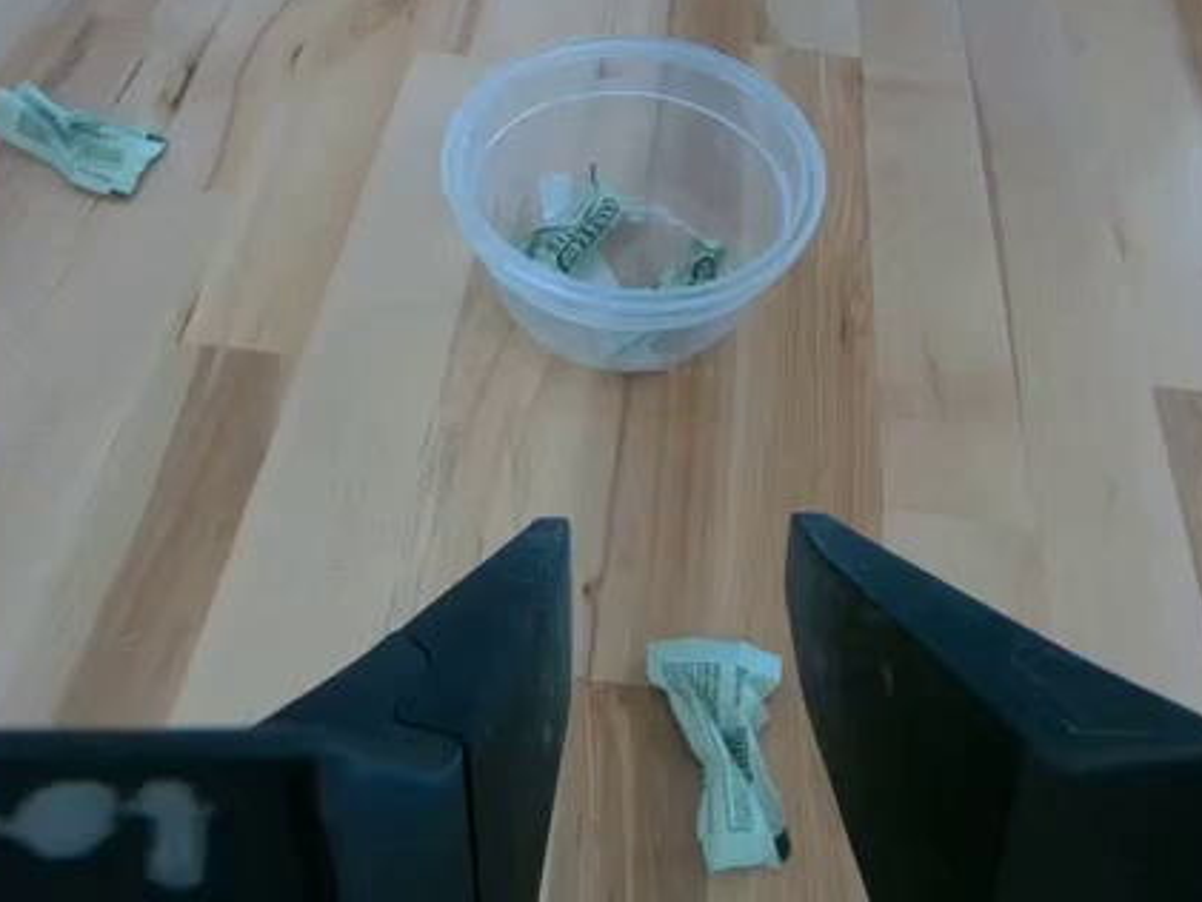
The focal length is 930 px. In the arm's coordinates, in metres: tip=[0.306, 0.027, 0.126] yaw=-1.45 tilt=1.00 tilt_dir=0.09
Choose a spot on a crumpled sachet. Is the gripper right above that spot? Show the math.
Crumpled sachet: at (720, 752)
Where the gripper would land: (619, 820)
Gap right in the picture ≈ 0.023 m
Gap up in the picture ≈ 0.014 m
Picture right, in the arm's axes = (cos(yaw), sin(yaw)) = (cos(-1.45), sin(-1.45)) = (0.121, -0.993)
Picture up, in the arm's axes = (-sin(yaw), cos(yaw)) = (0.993, 0.121)
Move = gap right × picture right + gap up × picture up = 0.023 × (0.121, -0.993) + 0.014 × (0.993, 0.121) = (0.017, -0.021) m
Target = tip + move = (0.306, 0.027) + (0.017, -0.021) = (0.323, 0.006) m
Length of the move = √(0.017² + (-0.021)²) = 0.027 m
Lined up (within 0.02 m)? 0.027 ≥ 0.02, so no
